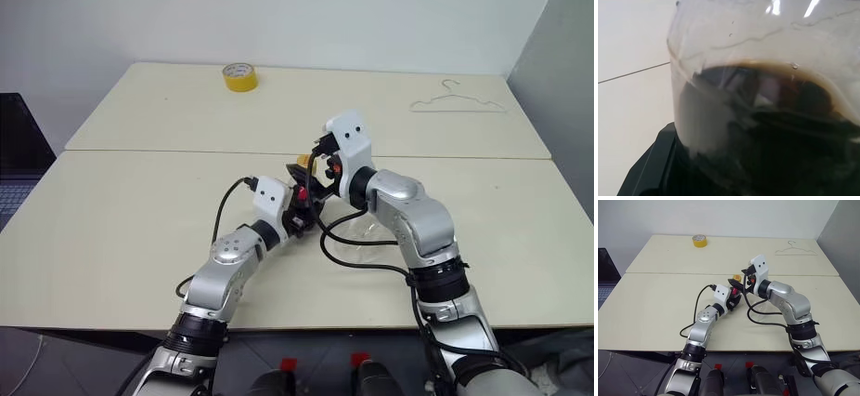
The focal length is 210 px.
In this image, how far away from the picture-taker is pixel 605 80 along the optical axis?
203mm

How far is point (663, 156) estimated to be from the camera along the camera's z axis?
66 mm

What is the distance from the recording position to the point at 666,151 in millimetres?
68

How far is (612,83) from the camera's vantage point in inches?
7.84

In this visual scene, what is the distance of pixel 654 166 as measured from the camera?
0.206 ft

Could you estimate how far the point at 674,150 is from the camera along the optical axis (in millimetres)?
69
